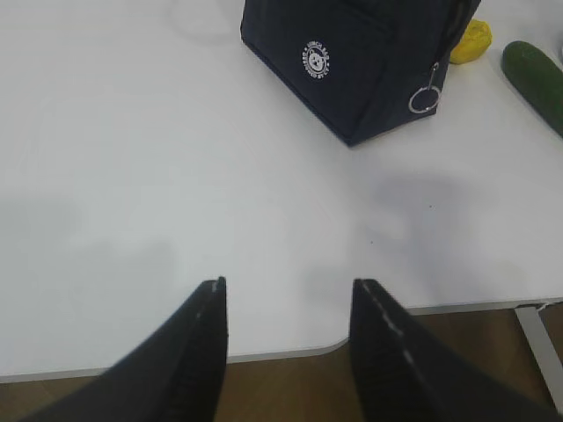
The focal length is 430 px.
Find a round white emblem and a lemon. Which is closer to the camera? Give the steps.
Round white emblem: at (315, 54), depth ≈ 39.3 cm
Lemon: at (476, 41), depth ≈ 49.4 cm
Compare the depths: 39.3 < 49.4
Answer: round white emblem
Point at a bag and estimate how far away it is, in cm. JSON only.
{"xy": [364, 61], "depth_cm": 35.5}
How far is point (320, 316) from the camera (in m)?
0.312
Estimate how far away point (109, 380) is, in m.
0.077
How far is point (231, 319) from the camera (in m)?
0.307
